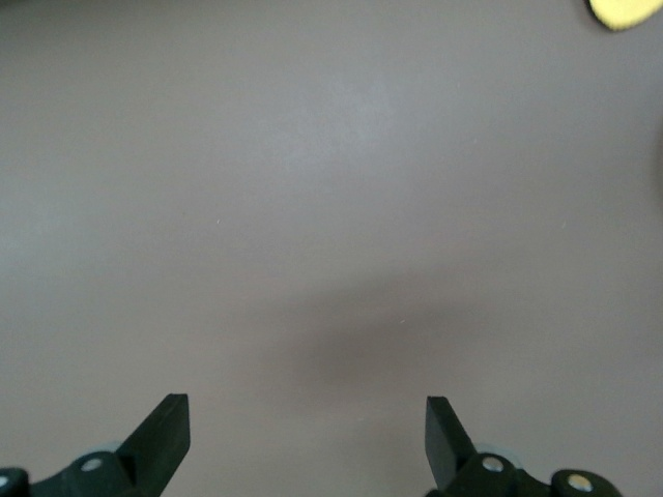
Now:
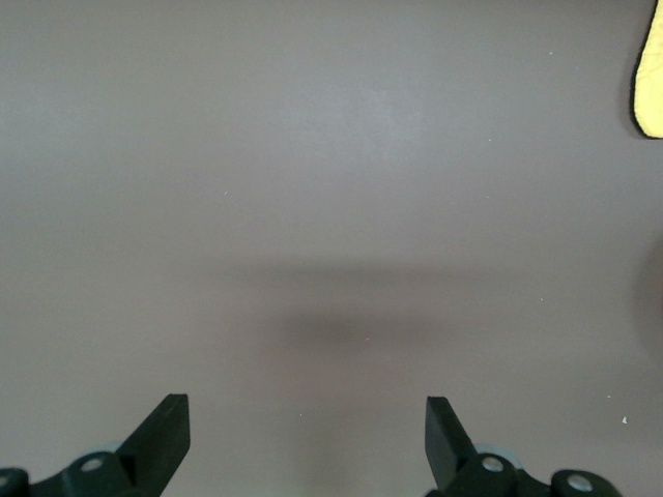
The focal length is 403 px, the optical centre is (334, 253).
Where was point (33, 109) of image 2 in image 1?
[12, 198]
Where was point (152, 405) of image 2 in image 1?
[209, 455]
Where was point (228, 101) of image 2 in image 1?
[193, 131]
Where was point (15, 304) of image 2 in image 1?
[47, 395]
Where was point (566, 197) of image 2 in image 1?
[553, 116]
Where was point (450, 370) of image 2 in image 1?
[494, 327]
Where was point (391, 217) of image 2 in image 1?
[386, 192]
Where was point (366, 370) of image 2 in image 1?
[410, 353]
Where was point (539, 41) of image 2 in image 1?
out of view
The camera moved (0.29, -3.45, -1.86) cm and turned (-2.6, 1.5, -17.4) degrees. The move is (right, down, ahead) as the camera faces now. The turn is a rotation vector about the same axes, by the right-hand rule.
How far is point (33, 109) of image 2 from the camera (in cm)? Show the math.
Match in image 1: (12, 198)
Lens distortion: small
Corrected for the turn = (12, 198) rotated by (2.6, -1.5, 17.4) degrees = (26, 79)
Shift in y = 79 - 109 = -30 px
Pixels from centre = 79 - 253 = -174 px
Depth = (focal length * move down - pixels from centre * move ahead) / shift = (403 * (-3.45) - (-174) * (-1.86)) / (-30) = (-1390.35 - 323.64) / (-30) = -1713.99 / (-30) = 57.1 cm
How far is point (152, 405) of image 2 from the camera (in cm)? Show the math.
Match in image 1: (209, 455)
Lens distortion: small
Corrected for the turn = (209, 455) rotated by (2.6, -1.5, 17.4) degrees = (148, 387)
Shift in y = 387 - 405 = -18 px
Pixels from centre = 387 - 253 = 134 px
Depth = (focal length * move down - pixels from centre * move ahead) / shift = (403 * (-3.45) - 134 * (-1.86)) / (-18) = (-1390.35 - (-249.24)) / (-18) = -1141.11 / (-18) = 63.4 cm
